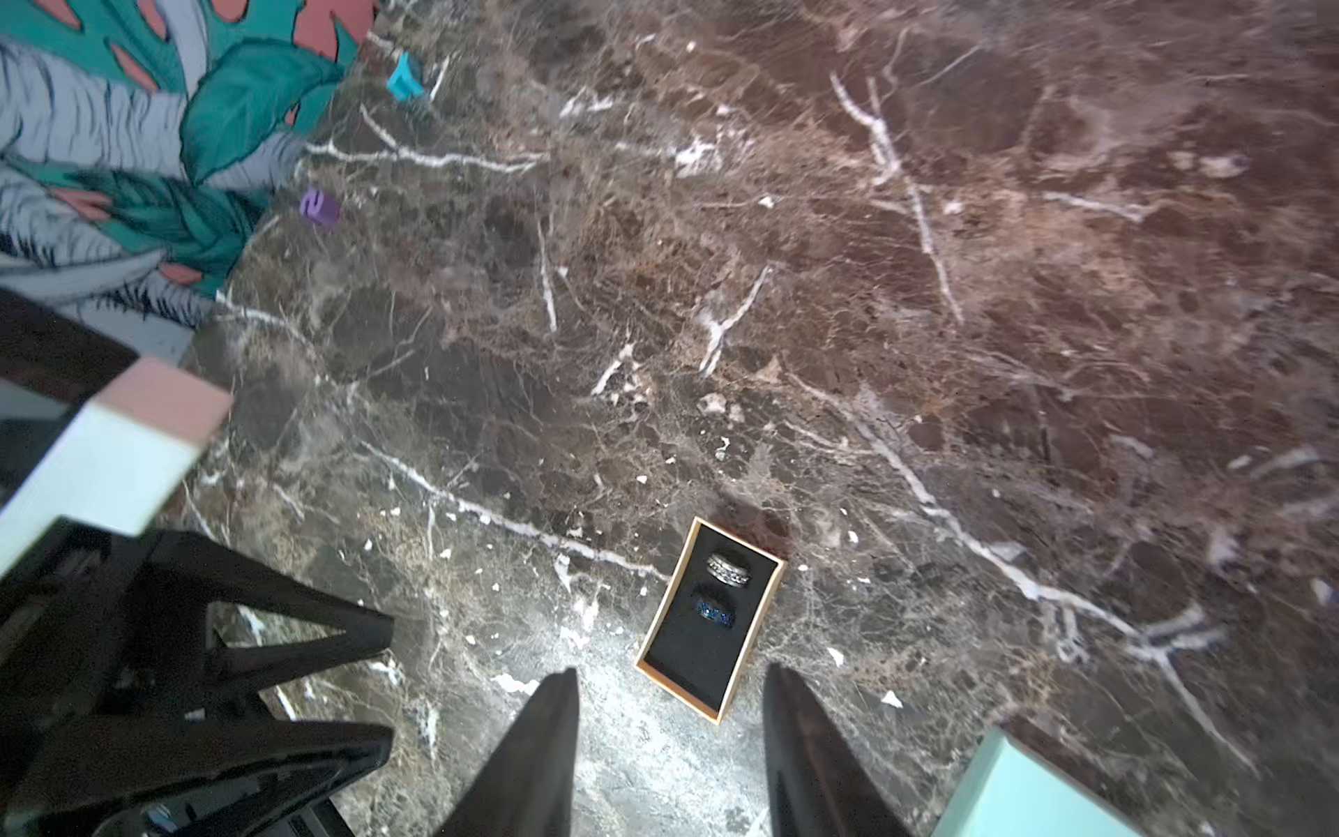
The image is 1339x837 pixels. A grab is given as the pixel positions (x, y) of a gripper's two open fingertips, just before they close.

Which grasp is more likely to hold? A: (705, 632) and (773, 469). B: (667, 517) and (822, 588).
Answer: B

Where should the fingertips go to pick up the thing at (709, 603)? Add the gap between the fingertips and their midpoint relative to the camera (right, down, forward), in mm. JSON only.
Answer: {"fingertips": [[658, 578], [778, 648]], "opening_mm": 69, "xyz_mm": [28, 88, 246]}

